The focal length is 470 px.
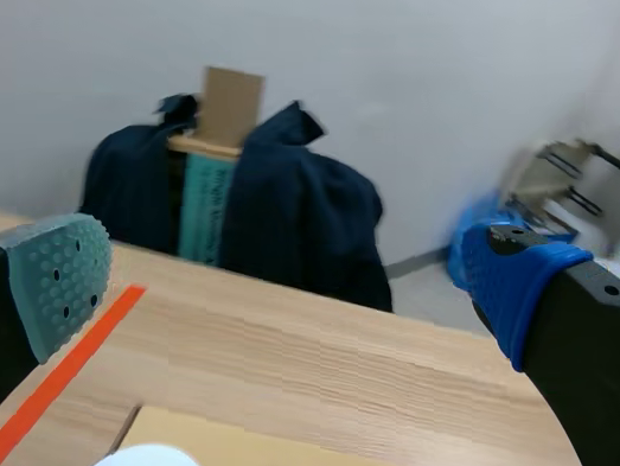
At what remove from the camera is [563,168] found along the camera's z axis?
1.766m

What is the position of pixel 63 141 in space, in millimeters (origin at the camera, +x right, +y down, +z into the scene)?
(-461, -171, 873)

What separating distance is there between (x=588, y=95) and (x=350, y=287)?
1.852m

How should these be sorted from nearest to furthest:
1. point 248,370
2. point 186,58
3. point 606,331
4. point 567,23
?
point 606,331
point 248,370
point 186,58
point 567,23

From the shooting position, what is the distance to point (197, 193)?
61.5cm

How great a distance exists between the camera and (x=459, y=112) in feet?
4.956

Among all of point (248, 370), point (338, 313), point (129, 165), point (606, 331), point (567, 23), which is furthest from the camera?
point (567, 23)

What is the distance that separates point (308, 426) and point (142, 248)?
0.334 meters

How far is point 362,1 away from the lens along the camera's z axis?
1.079 meters

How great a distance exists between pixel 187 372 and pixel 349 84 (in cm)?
94.1

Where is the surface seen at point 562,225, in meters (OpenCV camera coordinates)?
(1.151, -0.032, 2.059)

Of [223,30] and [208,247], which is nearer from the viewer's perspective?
[208,247]

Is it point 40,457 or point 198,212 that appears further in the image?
point 198,212

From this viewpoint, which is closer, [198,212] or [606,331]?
[606,331]

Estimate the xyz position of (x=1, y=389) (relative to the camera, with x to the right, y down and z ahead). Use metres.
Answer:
(-0.057, 0.029, 0.087)

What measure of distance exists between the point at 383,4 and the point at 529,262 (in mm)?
1181

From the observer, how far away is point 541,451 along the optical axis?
1.384 feet

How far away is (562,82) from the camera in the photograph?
177.7 cm

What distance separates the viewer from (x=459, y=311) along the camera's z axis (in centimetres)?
175.3

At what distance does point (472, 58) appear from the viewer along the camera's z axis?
4.620 feet

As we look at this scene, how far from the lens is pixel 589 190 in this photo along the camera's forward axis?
2.207 m

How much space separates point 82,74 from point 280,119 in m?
0.425
